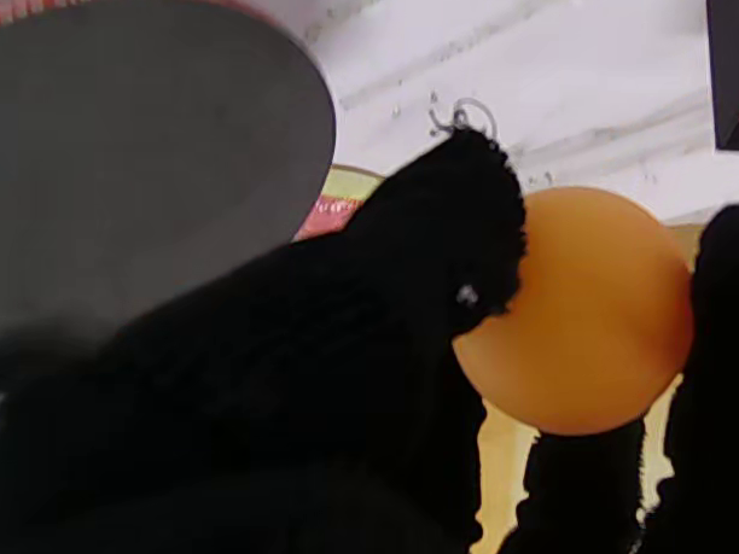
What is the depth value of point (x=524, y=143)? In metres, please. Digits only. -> 0.393
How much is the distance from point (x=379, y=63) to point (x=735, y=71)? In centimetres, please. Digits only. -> 17.8
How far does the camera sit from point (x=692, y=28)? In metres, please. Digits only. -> 0.280
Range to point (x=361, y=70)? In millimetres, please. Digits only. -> 347
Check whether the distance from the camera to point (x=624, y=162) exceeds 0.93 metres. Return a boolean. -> false
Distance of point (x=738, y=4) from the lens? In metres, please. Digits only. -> 0.211
